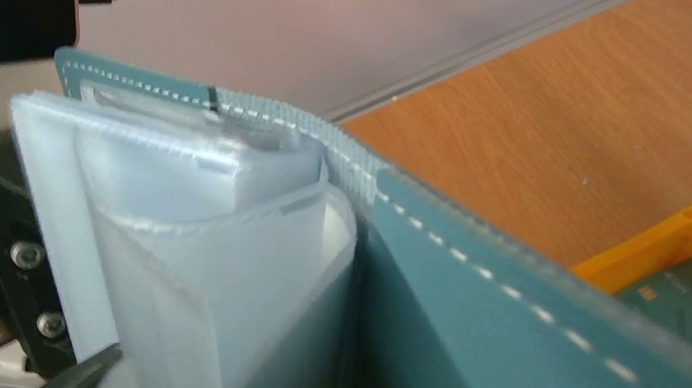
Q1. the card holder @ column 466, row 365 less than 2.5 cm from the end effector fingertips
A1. no

